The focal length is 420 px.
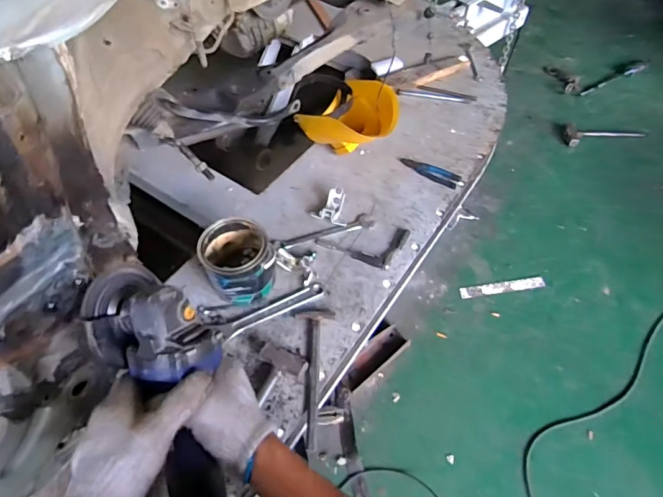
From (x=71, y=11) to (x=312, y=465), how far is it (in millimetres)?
1393

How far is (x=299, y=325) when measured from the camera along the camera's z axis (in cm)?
104.8

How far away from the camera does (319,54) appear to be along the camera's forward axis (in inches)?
43.28

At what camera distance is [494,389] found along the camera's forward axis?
58.15 inches

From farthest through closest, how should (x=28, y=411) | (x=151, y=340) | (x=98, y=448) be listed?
(x=28, y=411)
(x=151, y=340)
(x=98, y=448)

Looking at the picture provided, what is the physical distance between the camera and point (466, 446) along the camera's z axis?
1366mm

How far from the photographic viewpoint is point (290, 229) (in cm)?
122.3

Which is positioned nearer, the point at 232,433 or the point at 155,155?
the point at 232,433

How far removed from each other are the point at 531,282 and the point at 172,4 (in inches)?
61.82

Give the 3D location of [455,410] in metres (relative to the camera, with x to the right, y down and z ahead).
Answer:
(0.433, 0.562, 1.437)

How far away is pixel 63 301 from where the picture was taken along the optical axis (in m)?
0.423

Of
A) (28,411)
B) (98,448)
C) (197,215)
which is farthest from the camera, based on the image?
(197,215)

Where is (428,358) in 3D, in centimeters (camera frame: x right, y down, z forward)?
(36.4, 40.9, 154.4)

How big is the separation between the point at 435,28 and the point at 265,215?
1.268 metres

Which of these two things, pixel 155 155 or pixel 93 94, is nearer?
pixel 93 94

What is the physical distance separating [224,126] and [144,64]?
4.041 ft

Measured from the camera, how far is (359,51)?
1.719 meters

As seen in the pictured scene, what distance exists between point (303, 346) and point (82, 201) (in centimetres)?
63.1

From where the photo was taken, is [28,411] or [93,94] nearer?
[28,411]

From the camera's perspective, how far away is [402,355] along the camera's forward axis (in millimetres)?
1536

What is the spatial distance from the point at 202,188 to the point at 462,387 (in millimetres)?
1107

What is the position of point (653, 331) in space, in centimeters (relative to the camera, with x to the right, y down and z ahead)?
(131.9, 34.0, 162.4)

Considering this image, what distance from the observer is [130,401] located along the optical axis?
0.399m
